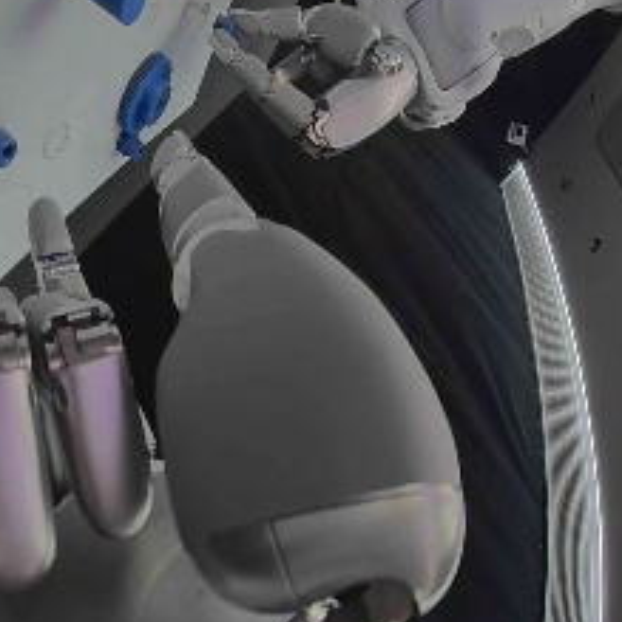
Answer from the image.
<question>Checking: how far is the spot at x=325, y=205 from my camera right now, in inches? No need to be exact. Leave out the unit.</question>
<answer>52</answer>
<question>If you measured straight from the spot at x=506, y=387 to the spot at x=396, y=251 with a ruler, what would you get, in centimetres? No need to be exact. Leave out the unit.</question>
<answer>73</answer>
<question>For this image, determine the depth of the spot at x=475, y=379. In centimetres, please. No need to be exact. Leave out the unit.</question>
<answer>152</answer>
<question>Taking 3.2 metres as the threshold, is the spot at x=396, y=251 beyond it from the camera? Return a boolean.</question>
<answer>false</answer>
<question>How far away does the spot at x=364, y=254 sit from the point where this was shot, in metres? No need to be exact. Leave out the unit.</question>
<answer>1.35</answer>
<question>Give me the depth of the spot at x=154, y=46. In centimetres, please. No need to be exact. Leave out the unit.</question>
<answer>24</answer>
